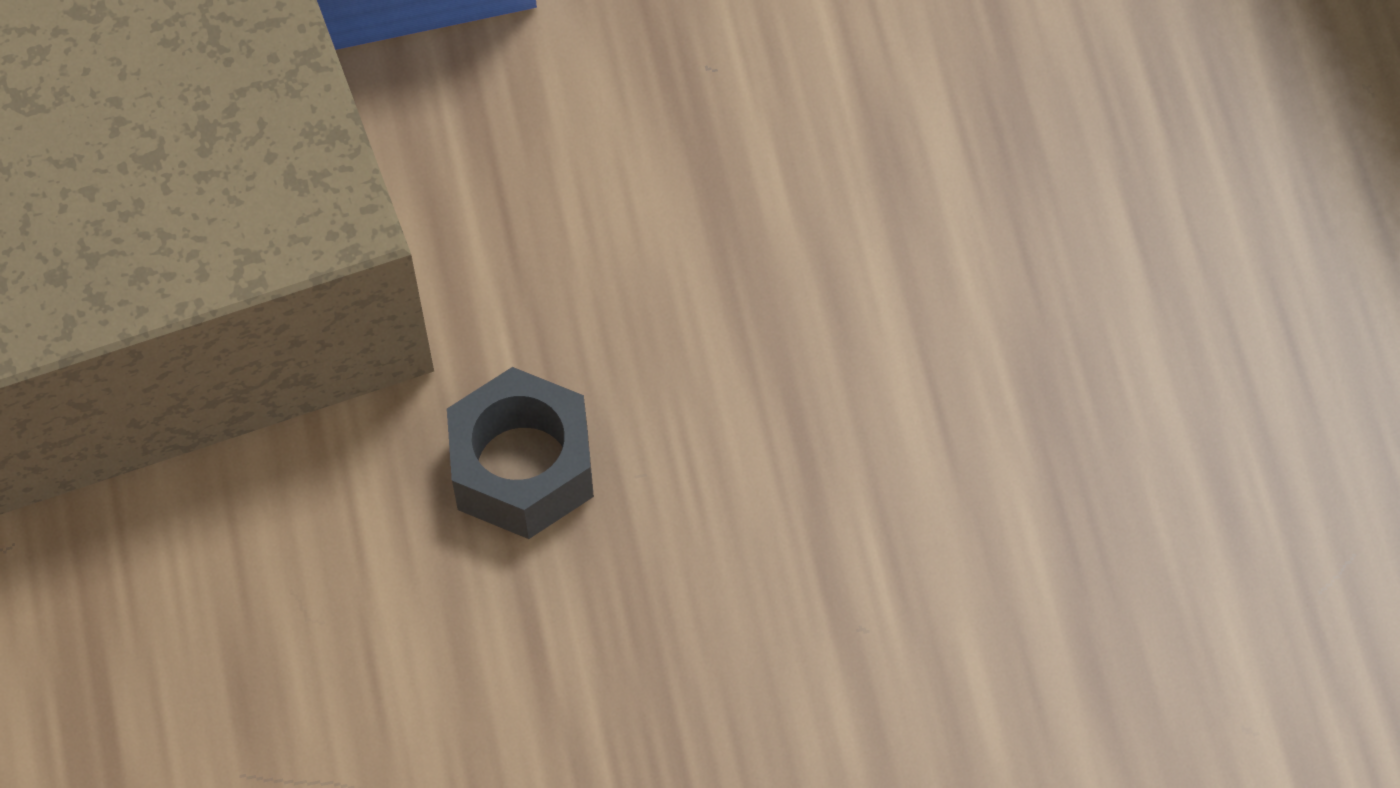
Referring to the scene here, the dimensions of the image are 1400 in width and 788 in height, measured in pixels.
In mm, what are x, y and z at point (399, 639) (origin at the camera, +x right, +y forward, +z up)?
(-42, 487, -34)

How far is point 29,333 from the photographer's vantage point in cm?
46.8

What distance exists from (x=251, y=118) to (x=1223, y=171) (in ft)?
0.47

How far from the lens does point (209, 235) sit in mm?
475

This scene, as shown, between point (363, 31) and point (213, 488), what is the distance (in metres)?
0.08

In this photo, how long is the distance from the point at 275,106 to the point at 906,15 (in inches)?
4.04

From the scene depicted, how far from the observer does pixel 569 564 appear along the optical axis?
1.613ft

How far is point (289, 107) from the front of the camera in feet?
1.58

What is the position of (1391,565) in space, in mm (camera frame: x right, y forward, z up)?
(96, 489, -24)

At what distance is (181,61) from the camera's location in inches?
19.17

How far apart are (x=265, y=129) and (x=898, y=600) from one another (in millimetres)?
109

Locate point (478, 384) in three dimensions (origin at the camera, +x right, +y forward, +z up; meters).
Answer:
(-0.032, 0.505, 0.001)

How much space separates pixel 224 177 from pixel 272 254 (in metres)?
0.01

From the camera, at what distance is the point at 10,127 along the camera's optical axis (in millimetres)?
483

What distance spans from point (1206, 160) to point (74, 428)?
169mm

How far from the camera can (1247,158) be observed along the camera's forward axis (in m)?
0.52

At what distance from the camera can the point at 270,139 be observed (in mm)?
481

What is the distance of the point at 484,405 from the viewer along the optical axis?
492mm
